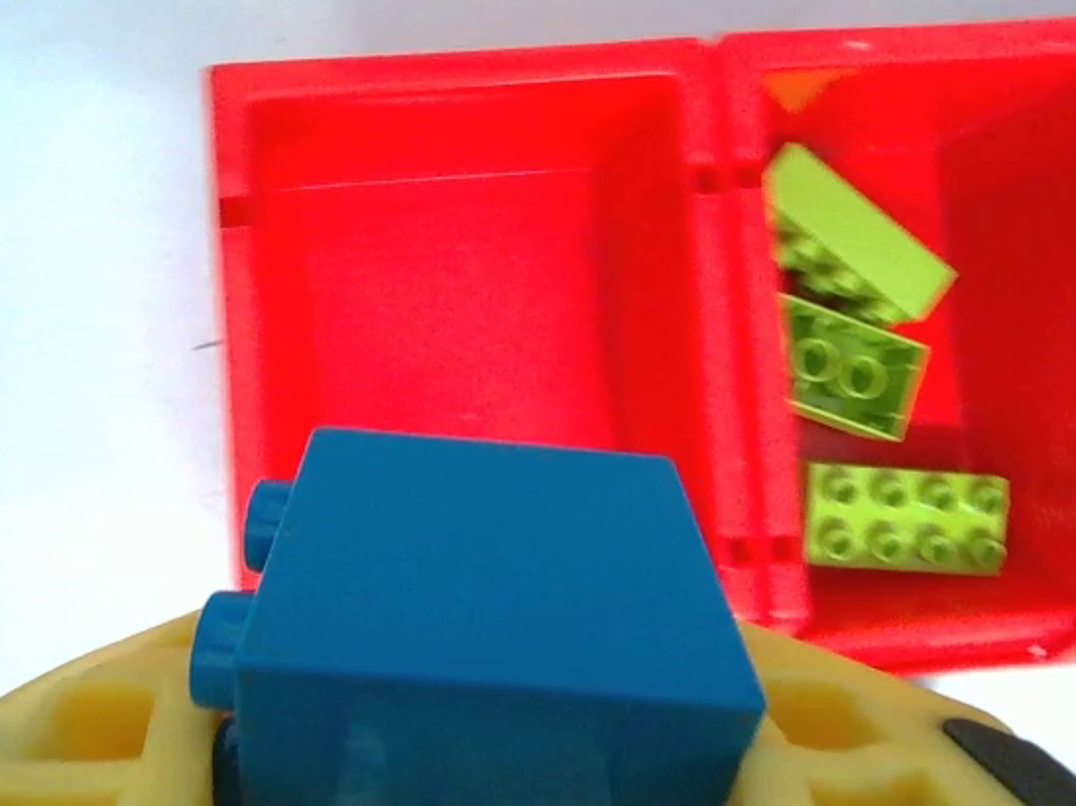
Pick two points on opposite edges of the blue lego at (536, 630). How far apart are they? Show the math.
True size ≈ 4.4 cm
Endpoints: (197, 630), (736, 630)
Size in pixels = 736 − 197 = 539 px
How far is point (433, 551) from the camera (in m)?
0.064
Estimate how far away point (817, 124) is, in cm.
22.7
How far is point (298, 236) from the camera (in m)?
0.248
